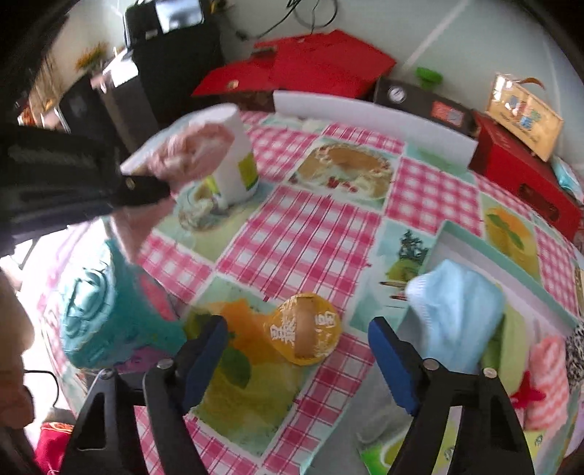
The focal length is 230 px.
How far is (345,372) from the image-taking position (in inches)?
5.63

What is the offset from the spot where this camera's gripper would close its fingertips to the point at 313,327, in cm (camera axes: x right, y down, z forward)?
(1.1, 1.1, 1.6)

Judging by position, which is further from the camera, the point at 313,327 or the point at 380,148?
the point at 380,148

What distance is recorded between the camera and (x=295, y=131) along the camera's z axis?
312 mm

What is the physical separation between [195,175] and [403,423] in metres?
0.21

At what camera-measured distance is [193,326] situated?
0.561 ft

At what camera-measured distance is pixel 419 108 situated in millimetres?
273

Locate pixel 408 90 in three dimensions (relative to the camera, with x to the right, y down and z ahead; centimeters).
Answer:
(18.8, -27.8, 26.1)

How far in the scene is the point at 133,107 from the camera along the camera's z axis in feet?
1.50

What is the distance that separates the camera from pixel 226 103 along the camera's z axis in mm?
576

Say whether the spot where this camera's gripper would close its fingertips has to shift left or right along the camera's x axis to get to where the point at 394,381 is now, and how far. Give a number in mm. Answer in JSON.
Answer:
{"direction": "right", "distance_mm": 39}

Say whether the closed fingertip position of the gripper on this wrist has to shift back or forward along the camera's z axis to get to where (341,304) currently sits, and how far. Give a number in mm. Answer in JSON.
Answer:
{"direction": "forward", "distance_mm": 42}

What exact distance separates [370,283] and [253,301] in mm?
97

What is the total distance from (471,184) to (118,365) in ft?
1.42

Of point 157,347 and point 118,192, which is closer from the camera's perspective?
point 118,192

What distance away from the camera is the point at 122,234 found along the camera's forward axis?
10.0cm

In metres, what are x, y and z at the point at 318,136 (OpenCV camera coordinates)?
(0.033, -0.180, 0.299)

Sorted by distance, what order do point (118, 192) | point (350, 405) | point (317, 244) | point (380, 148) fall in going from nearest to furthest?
point (118, 192), point (350, 405), point (317, 244), point (380, 148)

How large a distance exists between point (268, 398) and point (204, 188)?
0.816 feet

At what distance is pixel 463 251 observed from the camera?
0.17m

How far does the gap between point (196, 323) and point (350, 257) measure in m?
0.15

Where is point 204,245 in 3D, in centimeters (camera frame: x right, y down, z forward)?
(-9.3, -1.3, 21.5)

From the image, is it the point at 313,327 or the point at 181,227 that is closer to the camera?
the point at 313,327

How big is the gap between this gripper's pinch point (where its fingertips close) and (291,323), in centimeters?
2.1

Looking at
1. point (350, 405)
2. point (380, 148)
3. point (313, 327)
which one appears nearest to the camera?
point (350, 405)

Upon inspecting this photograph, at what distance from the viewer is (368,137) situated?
29.2 centimetres

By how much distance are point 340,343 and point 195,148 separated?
0.536 ft
